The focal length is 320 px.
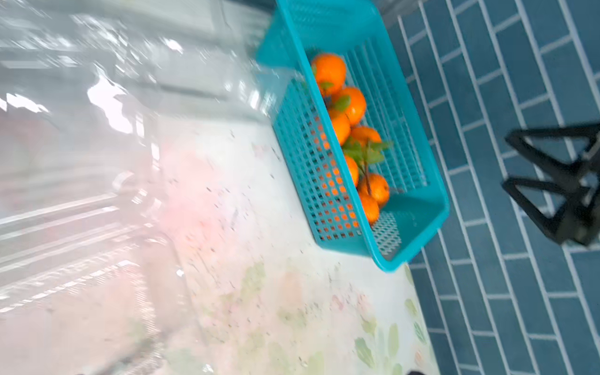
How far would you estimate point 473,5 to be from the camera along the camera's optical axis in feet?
2.020

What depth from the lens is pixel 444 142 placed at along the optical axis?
0.665 meters

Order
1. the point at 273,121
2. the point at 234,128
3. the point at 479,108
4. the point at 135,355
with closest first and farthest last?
the point at 135,355 < the point at 234,128 < the point at 273,121 < the point at 479,108

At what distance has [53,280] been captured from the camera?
0.225 metres

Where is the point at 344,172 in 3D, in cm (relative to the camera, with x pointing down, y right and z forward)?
(-1.5, 4.7, 37.1)

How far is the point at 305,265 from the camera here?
44.4cm

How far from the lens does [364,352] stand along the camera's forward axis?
1.616 feet

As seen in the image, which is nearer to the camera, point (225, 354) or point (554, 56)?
point (225, 354)

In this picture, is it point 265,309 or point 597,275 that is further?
point 597,275

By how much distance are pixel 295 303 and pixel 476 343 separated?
17.07 inches

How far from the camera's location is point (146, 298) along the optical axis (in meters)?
0.276

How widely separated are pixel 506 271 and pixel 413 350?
20.5 cm

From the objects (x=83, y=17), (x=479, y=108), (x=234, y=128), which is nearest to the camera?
(x=83, y=17)

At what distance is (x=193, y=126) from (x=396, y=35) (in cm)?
51.3

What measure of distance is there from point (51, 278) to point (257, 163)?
26.1cm

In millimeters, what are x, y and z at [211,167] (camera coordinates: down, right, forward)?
(-21, -106, 365)

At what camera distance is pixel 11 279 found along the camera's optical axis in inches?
8.10

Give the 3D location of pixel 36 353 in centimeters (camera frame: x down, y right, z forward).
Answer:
(11.7, -19.8, 20.7)

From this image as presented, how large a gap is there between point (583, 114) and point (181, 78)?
0.580 m

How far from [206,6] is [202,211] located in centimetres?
26.9

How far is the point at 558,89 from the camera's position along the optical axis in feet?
1.838

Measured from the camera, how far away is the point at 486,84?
617mm
